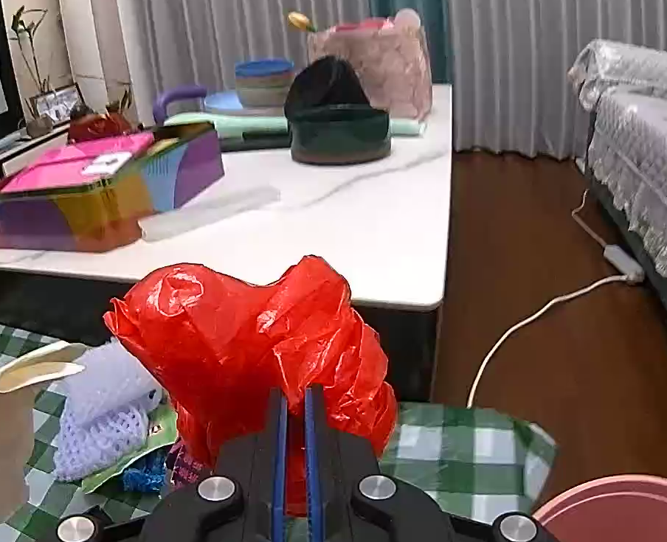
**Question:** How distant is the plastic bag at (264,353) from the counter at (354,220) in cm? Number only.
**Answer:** 32.0

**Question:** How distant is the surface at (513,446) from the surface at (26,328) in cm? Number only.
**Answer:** 54.2

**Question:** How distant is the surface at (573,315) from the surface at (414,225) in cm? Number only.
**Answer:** 72.1

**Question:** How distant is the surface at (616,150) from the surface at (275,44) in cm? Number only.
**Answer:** 158.9

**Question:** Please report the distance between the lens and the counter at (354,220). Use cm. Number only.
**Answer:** 43.1

